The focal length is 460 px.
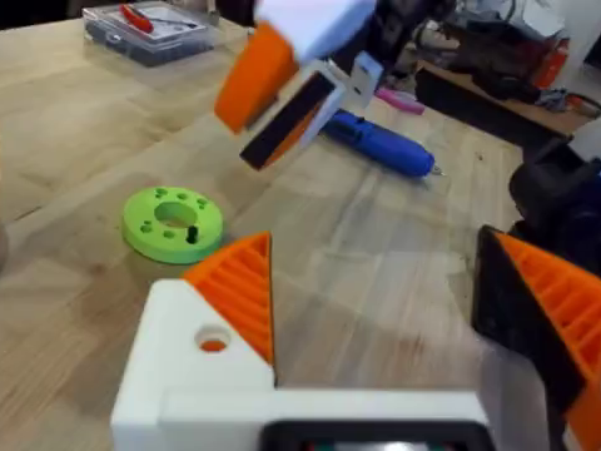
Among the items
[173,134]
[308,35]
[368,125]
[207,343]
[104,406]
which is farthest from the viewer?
[368,125]

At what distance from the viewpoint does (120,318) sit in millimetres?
316

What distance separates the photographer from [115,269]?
0.349 m

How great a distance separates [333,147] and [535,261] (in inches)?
20.32

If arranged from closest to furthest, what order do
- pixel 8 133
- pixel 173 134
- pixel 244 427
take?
pixel 244 427, pixel 8 133, pixel 173 134

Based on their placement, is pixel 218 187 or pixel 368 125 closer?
pixel 218 187

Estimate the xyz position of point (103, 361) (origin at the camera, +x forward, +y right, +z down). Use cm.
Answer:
(28.7, -12.8, 8.8)

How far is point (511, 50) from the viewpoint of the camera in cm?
181.8

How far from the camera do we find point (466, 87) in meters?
1.758

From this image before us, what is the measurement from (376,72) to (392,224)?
0.259 meters

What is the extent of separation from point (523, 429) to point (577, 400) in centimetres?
29.6

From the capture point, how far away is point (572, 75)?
1935 mm

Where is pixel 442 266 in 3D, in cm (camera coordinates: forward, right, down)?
(50.2, 15.2, 4.4)

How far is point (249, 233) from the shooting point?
43.9 cm

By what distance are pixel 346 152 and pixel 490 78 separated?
4.461 feet

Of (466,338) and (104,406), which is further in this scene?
(466,338)

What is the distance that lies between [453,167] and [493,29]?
4.385 feet

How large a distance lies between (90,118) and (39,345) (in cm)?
31.1

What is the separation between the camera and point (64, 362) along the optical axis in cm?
27.8

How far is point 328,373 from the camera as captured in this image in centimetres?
34.0

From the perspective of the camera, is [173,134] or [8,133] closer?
[8,133]

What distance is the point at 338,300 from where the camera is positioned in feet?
1.334

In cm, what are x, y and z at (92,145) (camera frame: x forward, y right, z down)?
(46.8, -22.0, -8.4)
